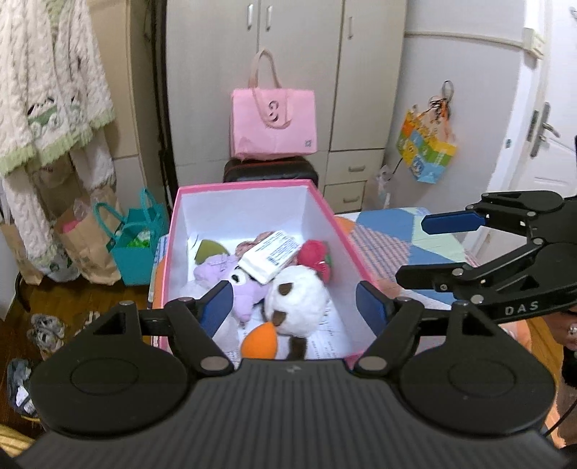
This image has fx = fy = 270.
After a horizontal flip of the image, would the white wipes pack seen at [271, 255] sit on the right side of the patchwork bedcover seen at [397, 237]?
yes
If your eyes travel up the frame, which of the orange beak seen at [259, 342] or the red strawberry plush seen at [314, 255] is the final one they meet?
the red strawberry plush
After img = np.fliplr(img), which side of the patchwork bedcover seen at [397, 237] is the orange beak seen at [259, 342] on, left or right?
right
